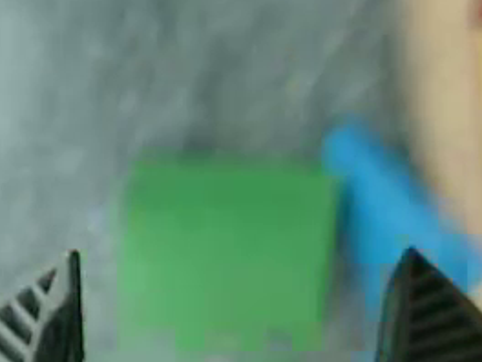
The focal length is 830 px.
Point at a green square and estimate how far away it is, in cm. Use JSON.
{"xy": [225, 256], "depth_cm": 12.6}
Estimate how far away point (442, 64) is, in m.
0.124
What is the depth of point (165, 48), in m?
0.130
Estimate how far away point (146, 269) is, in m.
0.125
